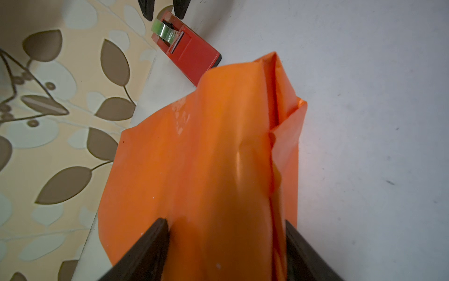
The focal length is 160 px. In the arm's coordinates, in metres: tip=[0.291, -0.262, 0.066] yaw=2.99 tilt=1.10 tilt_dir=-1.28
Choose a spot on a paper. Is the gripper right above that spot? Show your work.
Paper: pixel (206, 150)
Where the gripper would land: (222, 231)
Gap right in the image ≈ 0.015 m, after correcting for the viewing angle (in raw pixels, the point is left of the landing spot)
Gap up in the image ≈ 0.036 m
Image right, in the arm's axes = (cos(yaw), sin(yaw)) = (cos(2.99), sin(2.99)) = (-0.989, 0.151)
Image up, in the arm's axes = (-sin(yaw), cos(yaw)) = (-0.151, -0.989)
Move = gap right × image right + gap up × image up = 0.015 × (-0.989, 0.151) + 0.036 × (-0.151, -0.989) = (-0.020, -0.033) m
New position = tip + move = (0.291, -0.262) + (-0.020, -0.033) = (0.271, -0.295) m
Length of the move = √((-0.020)² + (-0.033)²) = 0.039 m
Lined up (within 0.02 m)? 0.039 ≥ 0.02, so no
